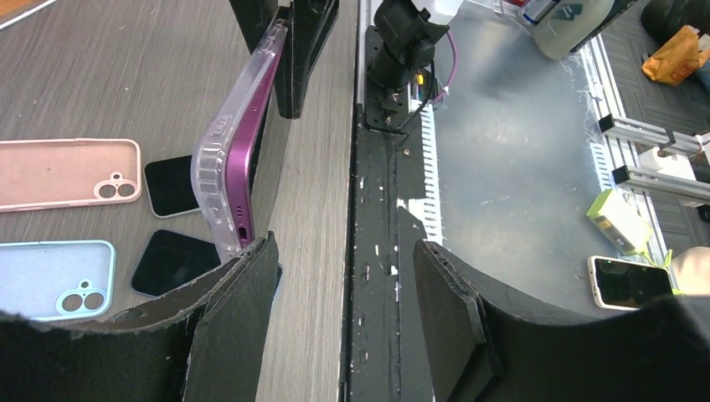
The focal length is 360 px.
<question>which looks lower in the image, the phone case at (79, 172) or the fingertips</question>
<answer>the fingertips</answer>
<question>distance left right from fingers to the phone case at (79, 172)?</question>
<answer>left by 295 mm</answer>
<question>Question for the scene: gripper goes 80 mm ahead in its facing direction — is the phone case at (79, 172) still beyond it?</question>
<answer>yes</answer>
